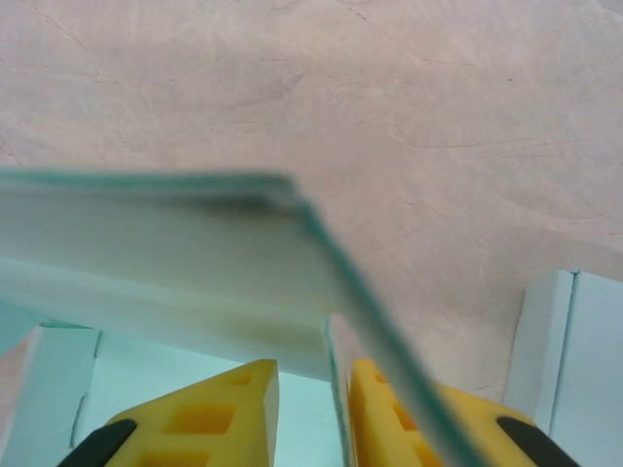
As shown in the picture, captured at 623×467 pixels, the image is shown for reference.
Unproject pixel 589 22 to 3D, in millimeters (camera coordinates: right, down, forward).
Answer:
(191, -143, 256)

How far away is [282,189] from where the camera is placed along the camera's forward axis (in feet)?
0.771

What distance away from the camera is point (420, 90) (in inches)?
9.97

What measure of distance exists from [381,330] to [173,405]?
0.479 feet

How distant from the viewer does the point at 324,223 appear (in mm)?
227

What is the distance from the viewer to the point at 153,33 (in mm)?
298

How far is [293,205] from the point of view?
0.221 meters

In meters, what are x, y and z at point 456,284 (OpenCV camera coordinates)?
(0.082, 0.027, 0.209)

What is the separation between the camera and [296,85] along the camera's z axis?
26.6cm

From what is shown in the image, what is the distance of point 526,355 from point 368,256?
0.091 metres

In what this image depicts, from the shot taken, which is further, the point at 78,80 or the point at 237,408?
the point at 78,80

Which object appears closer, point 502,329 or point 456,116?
point 502,329

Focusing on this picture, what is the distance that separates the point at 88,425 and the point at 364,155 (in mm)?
220

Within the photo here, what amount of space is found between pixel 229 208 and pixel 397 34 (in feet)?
0.575

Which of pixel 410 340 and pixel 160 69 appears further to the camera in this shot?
pixel 160 69

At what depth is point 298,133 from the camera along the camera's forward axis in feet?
0.827

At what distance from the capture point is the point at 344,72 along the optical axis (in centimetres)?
26.5

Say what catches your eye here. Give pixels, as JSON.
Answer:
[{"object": "thin wall", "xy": [336, 355]}]
